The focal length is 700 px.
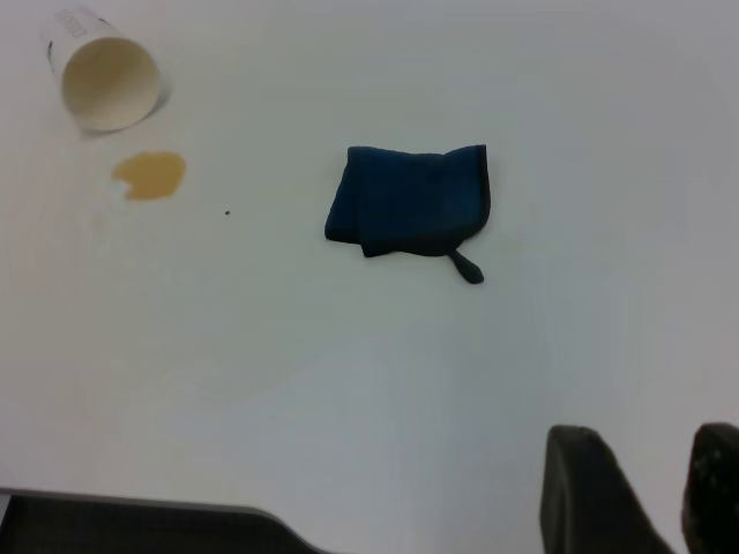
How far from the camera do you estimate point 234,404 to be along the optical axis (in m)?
0.509

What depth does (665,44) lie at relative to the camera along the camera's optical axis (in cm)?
69.8

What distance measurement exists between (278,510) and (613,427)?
0.762 feet

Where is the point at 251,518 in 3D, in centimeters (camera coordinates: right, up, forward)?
(-7.4, -15.5, 46.5)

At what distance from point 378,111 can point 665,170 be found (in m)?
0.261

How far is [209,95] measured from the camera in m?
0.694

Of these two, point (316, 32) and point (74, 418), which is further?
point (316, 32)

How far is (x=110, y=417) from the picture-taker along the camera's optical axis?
51.0cm

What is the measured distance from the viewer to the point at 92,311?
561 millimetres

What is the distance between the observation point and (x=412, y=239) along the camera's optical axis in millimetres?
562

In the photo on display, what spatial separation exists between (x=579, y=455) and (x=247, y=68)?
2.193ft

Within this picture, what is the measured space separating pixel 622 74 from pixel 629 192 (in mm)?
150

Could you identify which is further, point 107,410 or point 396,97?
point 396,97

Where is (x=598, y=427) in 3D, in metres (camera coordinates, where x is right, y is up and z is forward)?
(0.160, -0.099, 0.482)

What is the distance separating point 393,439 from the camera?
1.597 feet

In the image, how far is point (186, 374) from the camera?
0.525 meters

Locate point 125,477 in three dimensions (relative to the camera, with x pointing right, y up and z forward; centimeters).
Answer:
(-16.3, -13.3, 48.5)

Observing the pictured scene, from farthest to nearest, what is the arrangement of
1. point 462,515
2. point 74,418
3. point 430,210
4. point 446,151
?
point 446,151 > point 430,210 > point 74,418 > point 462,515

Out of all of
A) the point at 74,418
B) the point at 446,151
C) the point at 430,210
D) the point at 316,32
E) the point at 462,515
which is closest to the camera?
the point at 462,515

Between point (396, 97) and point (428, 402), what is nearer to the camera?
point (428, 402)

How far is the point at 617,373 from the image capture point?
50.3cm

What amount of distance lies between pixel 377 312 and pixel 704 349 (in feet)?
0.784

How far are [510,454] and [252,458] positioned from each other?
17.6 centimetres
